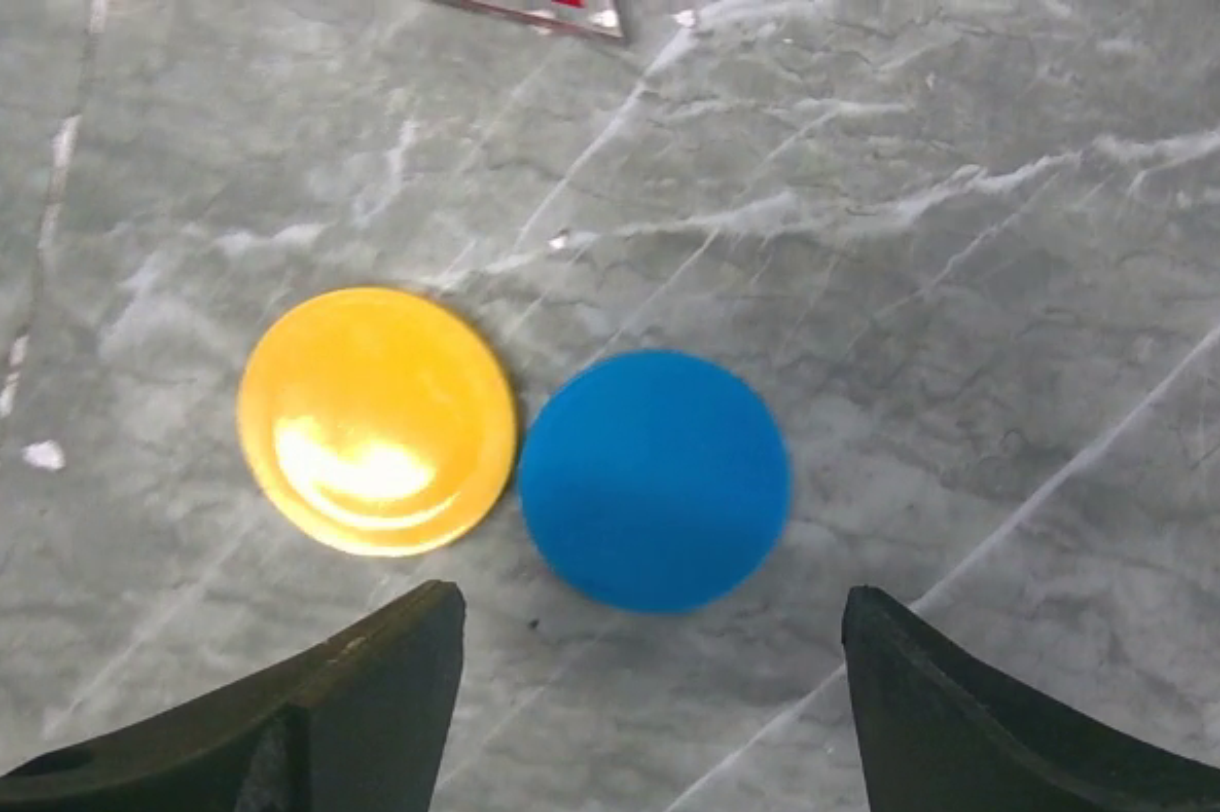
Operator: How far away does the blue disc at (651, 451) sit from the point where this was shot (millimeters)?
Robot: 164 mm
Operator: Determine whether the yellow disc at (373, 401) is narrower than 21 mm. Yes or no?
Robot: no
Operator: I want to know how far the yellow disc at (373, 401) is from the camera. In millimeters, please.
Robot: 160 mm
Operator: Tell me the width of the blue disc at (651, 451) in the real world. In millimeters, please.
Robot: 50 mm
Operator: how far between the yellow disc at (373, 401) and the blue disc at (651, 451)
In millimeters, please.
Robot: 51 mm
